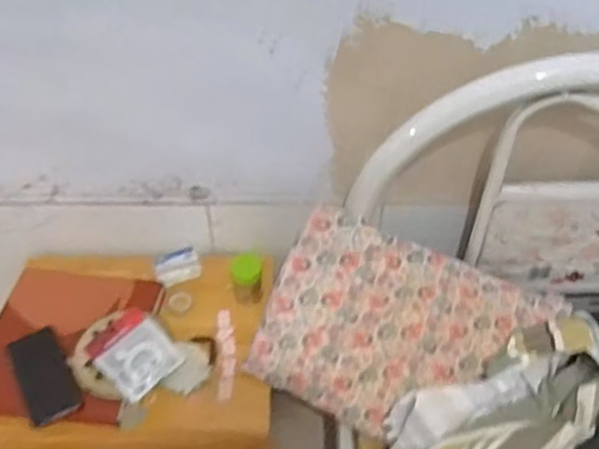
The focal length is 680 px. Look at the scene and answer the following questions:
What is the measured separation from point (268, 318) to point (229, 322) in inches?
3.95

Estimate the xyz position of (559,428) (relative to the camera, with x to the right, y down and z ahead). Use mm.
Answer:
(419, 328, 1078)

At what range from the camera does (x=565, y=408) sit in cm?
109.8

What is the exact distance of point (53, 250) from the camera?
1.314 meters

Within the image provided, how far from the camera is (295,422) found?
1550 millimetres

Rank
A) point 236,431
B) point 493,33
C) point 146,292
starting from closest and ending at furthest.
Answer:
1. point 493,33
2. point 236,431
3. point 146,292

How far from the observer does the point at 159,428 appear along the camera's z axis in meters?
1.064

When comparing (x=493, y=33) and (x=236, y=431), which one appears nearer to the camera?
(x=493, y=33)

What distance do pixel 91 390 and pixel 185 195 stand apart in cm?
35.7

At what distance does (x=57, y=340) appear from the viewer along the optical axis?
1134 millimetres

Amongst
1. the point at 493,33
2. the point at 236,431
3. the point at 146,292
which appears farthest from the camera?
the point at 146,292

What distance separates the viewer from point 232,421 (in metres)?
1.079

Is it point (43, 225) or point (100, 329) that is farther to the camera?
point (43, 225)

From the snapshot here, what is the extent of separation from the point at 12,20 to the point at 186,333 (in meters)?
1.146

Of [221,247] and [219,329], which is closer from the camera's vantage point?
[219,329]

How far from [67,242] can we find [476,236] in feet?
2.473

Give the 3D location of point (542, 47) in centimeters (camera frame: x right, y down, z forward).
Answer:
(35.0, -25.5, 96.2)

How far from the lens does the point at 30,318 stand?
1.157m

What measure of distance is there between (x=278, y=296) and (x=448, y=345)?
283 mm

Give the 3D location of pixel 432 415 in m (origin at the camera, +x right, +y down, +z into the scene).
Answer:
(0.200, 0.286, 1.009)

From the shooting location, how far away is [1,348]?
110.1 cm

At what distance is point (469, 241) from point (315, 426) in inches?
24.73

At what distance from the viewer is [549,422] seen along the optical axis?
108.1 centimetres
